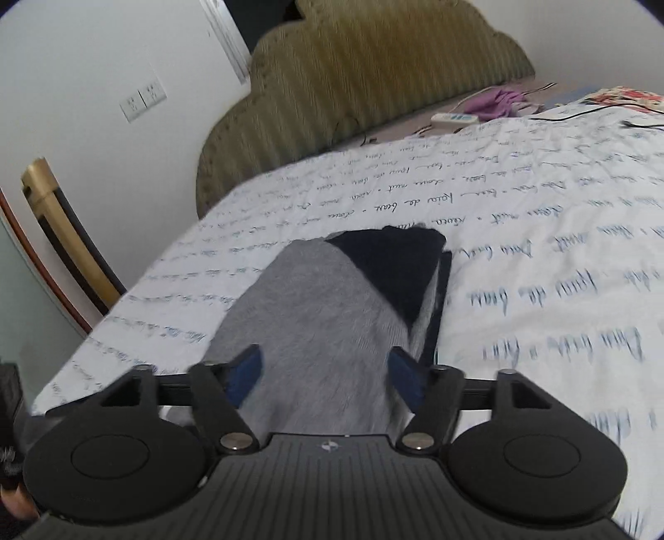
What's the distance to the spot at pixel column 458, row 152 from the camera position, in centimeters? Somewhere near 50.4 cm.
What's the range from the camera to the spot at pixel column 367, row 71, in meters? 1.029 m.
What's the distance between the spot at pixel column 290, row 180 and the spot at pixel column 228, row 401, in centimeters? Around 74.0 cm, point to point.
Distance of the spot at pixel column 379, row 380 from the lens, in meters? Its depth is about 0.172 m.
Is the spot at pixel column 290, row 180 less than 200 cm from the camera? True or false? True.
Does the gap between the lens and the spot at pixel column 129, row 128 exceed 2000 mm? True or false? False.
